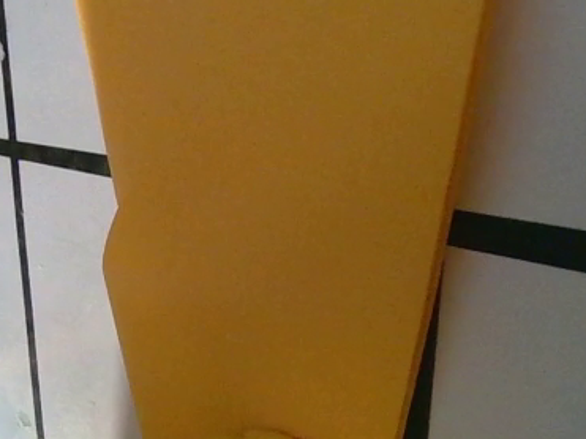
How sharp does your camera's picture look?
The picture is rather soft and lacks fine detail.

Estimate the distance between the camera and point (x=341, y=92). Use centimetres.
7.0

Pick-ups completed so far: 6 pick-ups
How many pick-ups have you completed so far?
6 pick-ups

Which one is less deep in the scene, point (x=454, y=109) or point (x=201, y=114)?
point (x=454, y=109)

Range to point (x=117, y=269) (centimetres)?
10.5

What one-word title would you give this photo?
Orange

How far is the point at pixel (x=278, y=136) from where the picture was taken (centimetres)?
7.7

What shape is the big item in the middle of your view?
It is a long, flat shape that narrows towards the bottom, with a small bulge on its left edge.

